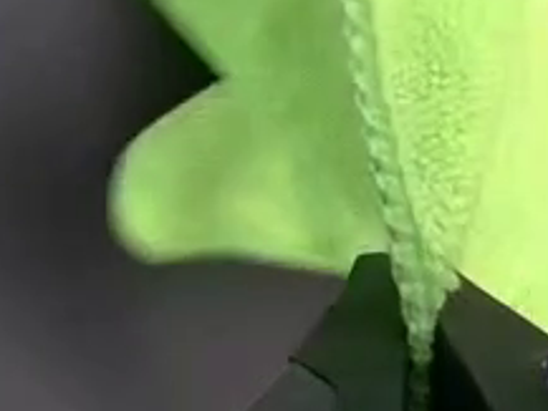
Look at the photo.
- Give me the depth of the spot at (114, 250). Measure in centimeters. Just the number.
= 23.0
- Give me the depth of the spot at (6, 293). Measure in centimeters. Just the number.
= 22.4
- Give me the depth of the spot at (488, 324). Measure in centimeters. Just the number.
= 8.1
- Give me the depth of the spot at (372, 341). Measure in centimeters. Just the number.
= 7.8
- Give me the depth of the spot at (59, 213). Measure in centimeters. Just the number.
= 22.5
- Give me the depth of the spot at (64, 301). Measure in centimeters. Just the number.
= 22.8
